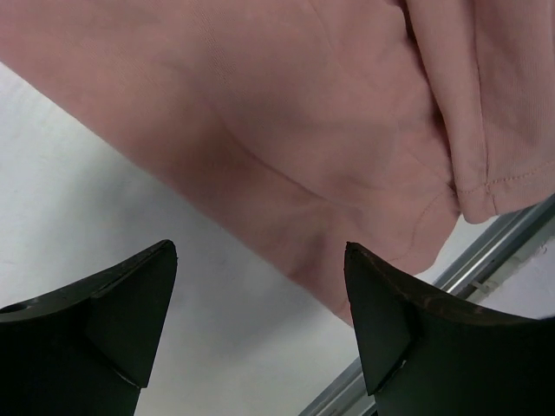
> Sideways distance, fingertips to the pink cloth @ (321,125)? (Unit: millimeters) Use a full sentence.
Seen from the wrist camera, the pink cloth @ (321,125) is offset from the fingertips by 29 mm right.
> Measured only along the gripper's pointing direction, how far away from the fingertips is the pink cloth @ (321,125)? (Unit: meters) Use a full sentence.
Measured along the approach axis, the fingertips are short of the pink cloth @ (321,125) by 0.05 m.
